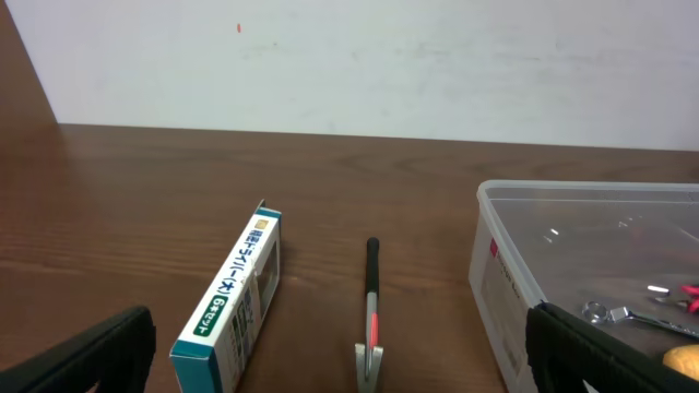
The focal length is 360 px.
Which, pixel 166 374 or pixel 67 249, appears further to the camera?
pixel 67 249

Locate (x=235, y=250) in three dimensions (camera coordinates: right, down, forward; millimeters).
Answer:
(-82, 38, 249)

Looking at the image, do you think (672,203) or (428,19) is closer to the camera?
(672,203)

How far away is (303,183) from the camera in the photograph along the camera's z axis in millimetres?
481

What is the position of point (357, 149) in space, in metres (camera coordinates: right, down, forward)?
(0.009, -0.078, 0.578)

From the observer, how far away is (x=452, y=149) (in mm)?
587

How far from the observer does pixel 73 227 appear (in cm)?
38.9

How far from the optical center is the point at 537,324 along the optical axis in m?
0.089

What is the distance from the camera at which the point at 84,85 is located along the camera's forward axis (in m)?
0.597

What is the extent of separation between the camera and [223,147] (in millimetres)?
570

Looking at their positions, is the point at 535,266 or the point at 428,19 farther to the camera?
the point at 428,19

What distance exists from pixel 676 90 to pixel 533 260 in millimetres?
458

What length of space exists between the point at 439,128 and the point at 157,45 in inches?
18.61

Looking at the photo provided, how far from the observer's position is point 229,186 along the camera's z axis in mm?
471

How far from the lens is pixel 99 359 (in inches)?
2.76

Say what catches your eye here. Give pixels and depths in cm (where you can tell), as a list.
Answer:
- container wall [513,285]: 21.8 cm
- red band [374,329]
- blue-and-white box [235,300]: 21.5 cm

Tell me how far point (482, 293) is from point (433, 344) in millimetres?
59

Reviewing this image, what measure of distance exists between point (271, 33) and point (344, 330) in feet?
1.463
